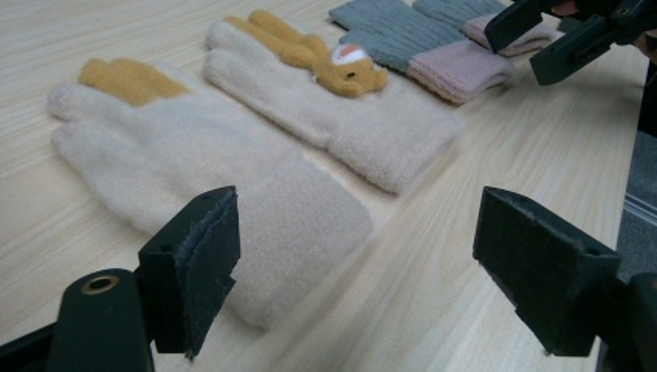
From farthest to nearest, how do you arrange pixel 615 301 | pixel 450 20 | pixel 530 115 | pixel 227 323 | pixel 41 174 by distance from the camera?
pixel 450 20, pixel 530 115, pixel 41 174, pixel 227 323, pixel 615 301

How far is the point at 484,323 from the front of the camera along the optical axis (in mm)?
146

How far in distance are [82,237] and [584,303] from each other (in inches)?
7.11

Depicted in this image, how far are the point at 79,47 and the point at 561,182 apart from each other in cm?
34.1

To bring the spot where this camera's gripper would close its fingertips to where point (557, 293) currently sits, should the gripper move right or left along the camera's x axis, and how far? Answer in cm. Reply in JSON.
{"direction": "right", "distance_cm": 3.8}

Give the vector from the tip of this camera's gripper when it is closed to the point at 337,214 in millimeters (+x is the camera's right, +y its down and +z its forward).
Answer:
(-6, 5, 38)

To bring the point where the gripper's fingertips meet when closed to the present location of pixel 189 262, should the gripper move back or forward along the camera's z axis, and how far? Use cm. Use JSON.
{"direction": "back", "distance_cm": 4.7}

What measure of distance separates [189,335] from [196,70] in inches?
8.50

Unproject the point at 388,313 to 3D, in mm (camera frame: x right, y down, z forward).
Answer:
(25, 55, 144)

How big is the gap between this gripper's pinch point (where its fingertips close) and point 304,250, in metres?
0.034

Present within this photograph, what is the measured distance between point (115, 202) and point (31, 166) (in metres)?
0.058

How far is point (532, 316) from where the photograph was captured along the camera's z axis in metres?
0.077

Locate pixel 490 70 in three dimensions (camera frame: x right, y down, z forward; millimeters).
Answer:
(122, -87, 251)

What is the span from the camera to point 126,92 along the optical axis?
195 millimetres

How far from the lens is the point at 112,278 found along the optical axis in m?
0.063

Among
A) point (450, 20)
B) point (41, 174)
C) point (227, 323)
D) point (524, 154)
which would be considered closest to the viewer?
point (227, 323)

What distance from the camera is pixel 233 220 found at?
0.302 feet

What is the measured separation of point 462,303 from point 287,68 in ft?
0.596

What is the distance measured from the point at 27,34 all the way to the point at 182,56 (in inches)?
4.33

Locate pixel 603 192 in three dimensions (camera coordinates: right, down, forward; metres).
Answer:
(0.172, 0.004, 0.208)

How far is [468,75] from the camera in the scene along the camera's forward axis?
24.3 centimetres

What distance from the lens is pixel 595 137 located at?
9.64 inches

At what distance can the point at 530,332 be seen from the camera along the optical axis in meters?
0.146

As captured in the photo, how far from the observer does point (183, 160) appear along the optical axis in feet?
0.531

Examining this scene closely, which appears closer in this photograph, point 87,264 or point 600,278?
point 600,278

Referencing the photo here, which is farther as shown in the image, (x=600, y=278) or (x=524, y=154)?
(x=524, y=154)

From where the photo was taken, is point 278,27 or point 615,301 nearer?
point 615,301
